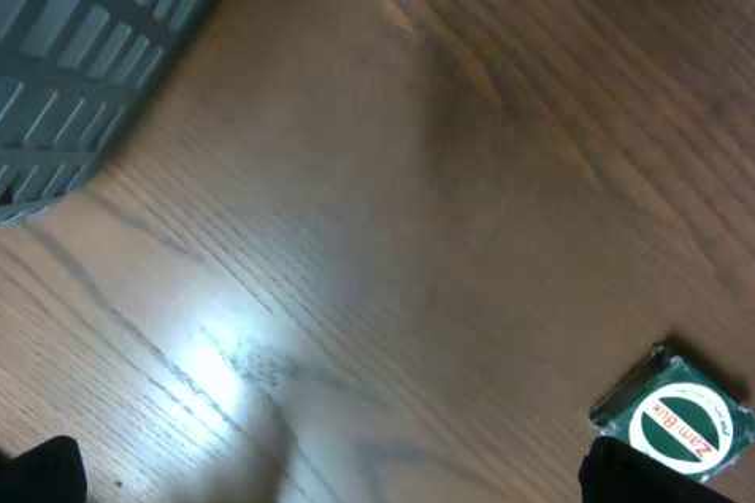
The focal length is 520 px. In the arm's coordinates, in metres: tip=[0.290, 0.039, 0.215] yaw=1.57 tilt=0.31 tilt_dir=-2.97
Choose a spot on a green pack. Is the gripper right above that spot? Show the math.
Green pack: pixel (666, 411)
Where the gripper would land: (345, 287)
Error right in the picture ≈ 0.184 m
Error up in the picture ≈ -0.063 m
Picture right, in the arm's axes = (cos(yaw), sin(yaw)) = (cos(1.57), sin(1.57)) = (0.001, 1.000)
Picture up, in the arm's axes = (-sin(yaw), cos(yaw)) = (-1.000, 0.001)
Move = error right × picture right + error up × picture up = 0.184 × (0.001, 1.000) + (-0.063) × (-1.000, 0.001) = (0.063, 0.184) m
New position = tip + move = (0.290, 0.039) + (0.063, 0.184) = (0.353, 0.223) m
Distance to move = √(0.063² + 0.184²) = 0.194 m
Lined up (within 0.02 m)? 0.194 ≥ 0.02, so no
